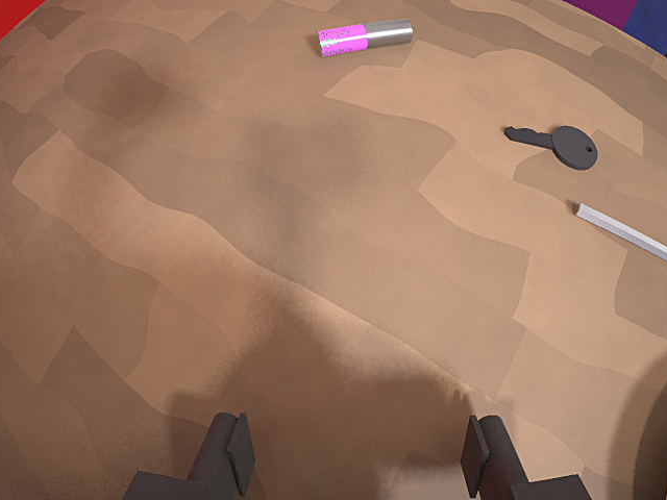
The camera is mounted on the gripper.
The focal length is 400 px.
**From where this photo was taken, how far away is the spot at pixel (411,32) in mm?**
Maybe 191 mm.

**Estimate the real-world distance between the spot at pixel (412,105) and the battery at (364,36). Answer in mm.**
Roughly 48 mm.

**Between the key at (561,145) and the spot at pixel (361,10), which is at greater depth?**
the spot at pixel (361,10)

